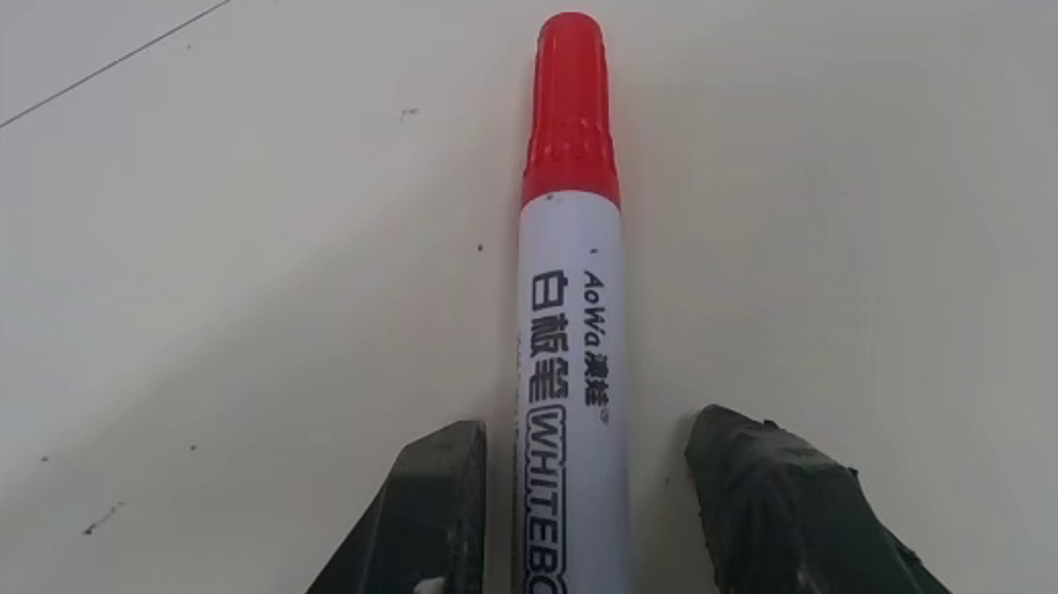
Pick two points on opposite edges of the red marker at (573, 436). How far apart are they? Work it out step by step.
True span ~ 1.3 cm
Endpoints: (515, 436), (626, 436)
Span in the image = 626 - 515 = 111 px
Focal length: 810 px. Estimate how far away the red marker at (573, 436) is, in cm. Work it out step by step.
Distance from the camera = focal length * true span / span in the image = 810 * 1.3 / 111 = 9.5 cm
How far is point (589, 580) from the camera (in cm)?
8.7
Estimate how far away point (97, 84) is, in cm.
13.8
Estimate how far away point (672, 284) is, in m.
0.12
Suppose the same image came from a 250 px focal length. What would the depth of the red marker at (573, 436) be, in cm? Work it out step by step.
Distance from the camera = focal length * true span / span in the image = 250 * 1.3 / 111 = 2.9 cm
